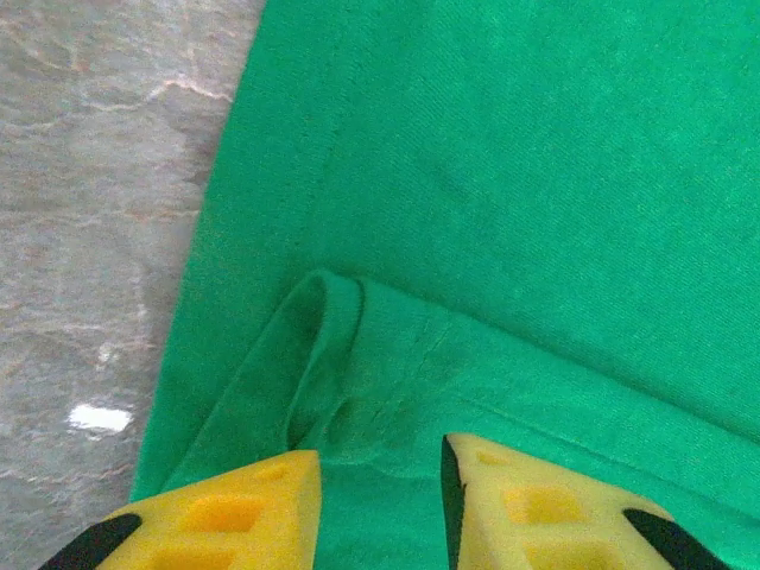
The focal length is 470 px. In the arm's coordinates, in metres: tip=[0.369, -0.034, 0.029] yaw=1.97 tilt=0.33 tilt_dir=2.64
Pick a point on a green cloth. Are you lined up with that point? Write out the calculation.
Green cloth: pixel (479, 222)
Where the gripper would land: (365, 426)
Gap right in the picture ≈ 0.027 m
Gap up in the picture ≈ 0.044 m
Picture right, in the arm's axes = (cos(yaw), sin(yaw)) = (cos(1.97), sin(1.97)) = (-0.389, 0.921)
Picture up, in the arm's axes = (-sin(yaw), cos(yaw)) = (-0.921, -0.389)
Move = gap right · picture right + gap up · picture up = 0.027 · (-0.389, 0.921) + 0.044 · (-0.921, -0.389) = (-0.051, 0.008) m
New position = tip + move = (0.369, -0.034) + (-0.051, 0.008) = (0.318, -0.026) m
Length of the move = √((-0.051)² + 0.008²) = 0.052 m
Lined up (within 0.02 m)? 0.052 ≥ 0.02, so no
